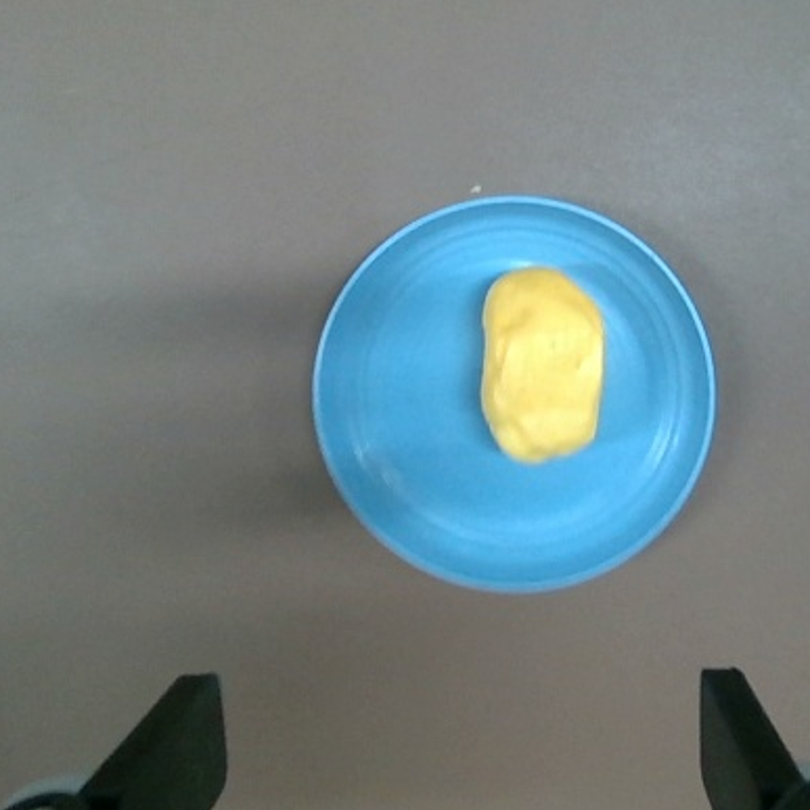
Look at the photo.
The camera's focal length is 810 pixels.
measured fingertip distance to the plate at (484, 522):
26cm.
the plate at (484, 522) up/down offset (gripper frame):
4cm down.
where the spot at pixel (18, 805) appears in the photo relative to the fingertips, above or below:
Below.
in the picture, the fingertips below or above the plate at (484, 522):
Below.
